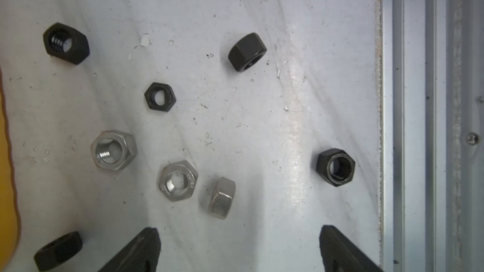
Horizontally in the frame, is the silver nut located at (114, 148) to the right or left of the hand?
Left
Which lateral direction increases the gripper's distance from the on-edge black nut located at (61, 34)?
Right
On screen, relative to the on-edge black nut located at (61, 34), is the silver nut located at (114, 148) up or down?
Down
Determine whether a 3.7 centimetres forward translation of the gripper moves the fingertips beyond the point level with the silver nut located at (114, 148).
No
